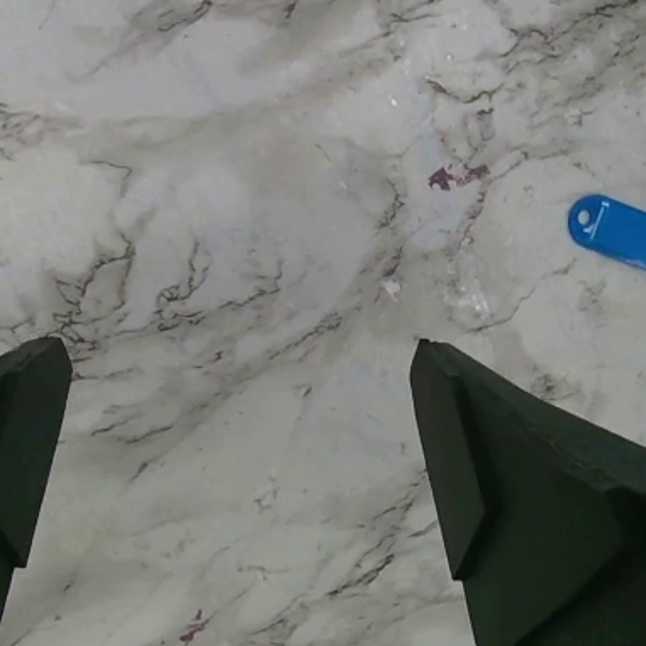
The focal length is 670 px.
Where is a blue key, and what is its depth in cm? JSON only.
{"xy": [623, 233], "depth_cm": 26.9}
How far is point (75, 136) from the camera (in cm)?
23.6
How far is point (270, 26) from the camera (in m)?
0.244
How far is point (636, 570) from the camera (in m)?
0.061
